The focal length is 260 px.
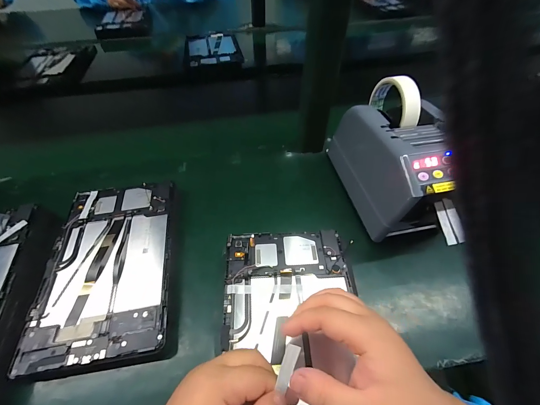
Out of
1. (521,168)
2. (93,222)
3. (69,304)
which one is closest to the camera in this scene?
(69,304)

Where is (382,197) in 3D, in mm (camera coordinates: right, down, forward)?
(139, -6, 319)

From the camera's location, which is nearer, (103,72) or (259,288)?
(259,288)

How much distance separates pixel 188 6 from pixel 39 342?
54.60 inches

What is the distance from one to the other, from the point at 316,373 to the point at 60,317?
11.44 inches

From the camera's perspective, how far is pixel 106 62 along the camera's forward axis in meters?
0.94

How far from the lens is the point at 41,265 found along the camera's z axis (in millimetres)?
314

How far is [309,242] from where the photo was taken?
1.109 ft

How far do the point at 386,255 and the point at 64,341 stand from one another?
39.8 cm

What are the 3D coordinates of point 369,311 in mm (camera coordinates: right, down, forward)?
(76, 84, 197)

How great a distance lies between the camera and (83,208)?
0.38 meters

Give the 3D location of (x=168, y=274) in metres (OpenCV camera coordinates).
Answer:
(-0.125, 0.089, 0.319)

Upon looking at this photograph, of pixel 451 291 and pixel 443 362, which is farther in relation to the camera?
pixel 451 291

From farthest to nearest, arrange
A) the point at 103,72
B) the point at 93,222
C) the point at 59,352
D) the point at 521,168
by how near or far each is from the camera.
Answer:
the point at 103,72 > the point at 521,168 > the point at 93,222 > the point at 59,352

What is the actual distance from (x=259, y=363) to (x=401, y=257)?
0.25 meters

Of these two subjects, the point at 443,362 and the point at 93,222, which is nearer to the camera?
the point at 443,362

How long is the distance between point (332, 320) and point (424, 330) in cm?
18.1

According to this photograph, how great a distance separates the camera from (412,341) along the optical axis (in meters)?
0.29

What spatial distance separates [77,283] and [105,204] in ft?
0.40

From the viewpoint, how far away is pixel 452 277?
0.33m

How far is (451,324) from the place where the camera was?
29.8cm

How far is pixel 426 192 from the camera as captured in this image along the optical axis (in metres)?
0.27

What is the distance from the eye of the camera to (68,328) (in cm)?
28.0
